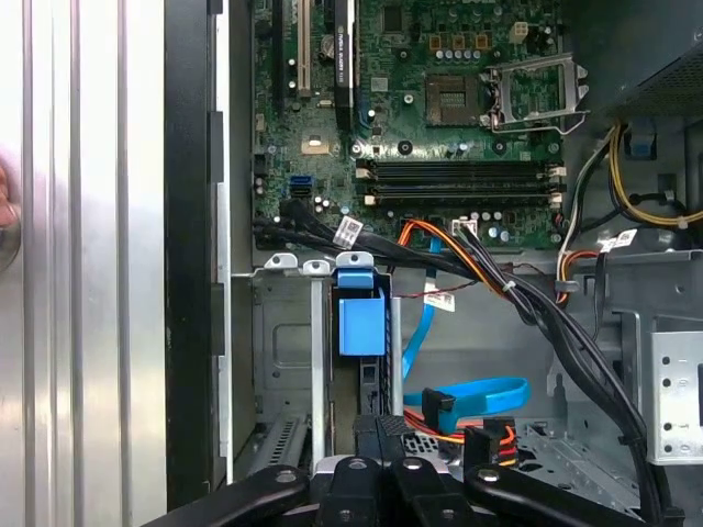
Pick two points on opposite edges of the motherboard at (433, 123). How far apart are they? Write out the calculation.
Real size ~ 23.4 cm
Edges: (254, 121), (558, 125)
Size in pixels = sqrt((558 - 254)**2 + (125 - 121)**2) = 304 px
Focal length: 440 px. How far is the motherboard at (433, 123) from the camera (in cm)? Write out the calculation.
Distance from the camera = focal length * real size / size in pixels = 440 * 23.4 / 304 = 33.9 cm
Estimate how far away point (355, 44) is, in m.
0.277
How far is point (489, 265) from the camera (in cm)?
28.9
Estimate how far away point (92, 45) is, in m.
0.365
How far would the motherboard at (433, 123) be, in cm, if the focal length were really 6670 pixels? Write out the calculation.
Distance from the camera = focal length * real size / size in pixels = 6670 * 23.4 / 304 = 513.4 cm
